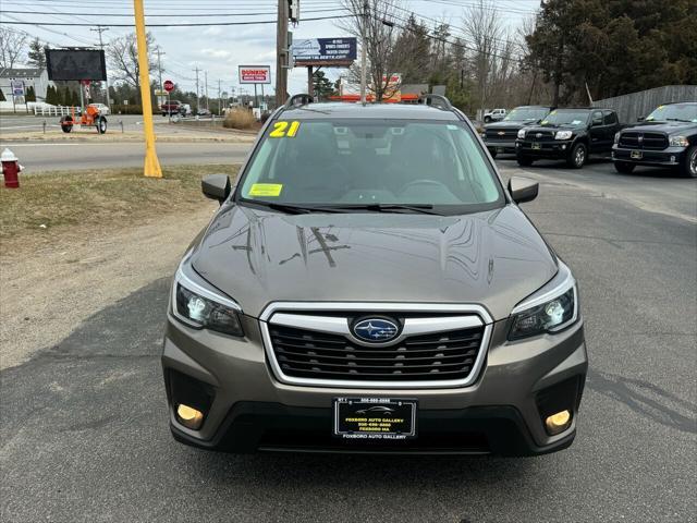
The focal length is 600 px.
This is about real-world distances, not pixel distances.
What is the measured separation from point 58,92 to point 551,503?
85.8m

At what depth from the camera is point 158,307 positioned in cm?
528

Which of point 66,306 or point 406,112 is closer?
point 406,112

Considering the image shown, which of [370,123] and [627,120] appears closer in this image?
[370,123]

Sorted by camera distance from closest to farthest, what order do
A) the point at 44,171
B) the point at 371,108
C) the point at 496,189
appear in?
the point at 496,189, the point at 371,108, the point at 44,171

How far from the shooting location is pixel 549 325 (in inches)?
99.0

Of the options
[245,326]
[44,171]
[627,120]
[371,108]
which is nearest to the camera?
[245,326]

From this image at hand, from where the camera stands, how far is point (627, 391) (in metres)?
3.78

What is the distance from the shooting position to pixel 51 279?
6211mm

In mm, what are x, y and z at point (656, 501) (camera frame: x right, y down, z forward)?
(1392, 1086, 2709)

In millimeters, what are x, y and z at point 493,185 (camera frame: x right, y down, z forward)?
(907, -472, 3736)

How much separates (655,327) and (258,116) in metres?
50.5

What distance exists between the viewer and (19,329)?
479cm

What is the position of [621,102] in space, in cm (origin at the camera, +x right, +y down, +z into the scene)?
(1479, -859, 3247)

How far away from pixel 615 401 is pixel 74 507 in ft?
9.91

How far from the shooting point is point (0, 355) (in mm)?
4293

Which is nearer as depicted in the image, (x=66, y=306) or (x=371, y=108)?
(x=371, y=108)

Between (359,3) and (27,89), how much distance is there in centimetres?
6310

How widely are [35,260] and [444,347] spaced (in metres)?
6.16

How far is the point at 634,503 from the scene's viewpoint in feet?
8.85

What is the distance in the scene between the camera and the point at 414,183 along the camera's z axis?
3.72 meters

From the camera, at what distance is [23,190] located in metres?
9.98

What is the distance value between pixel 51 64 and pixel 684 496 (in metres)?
38.5
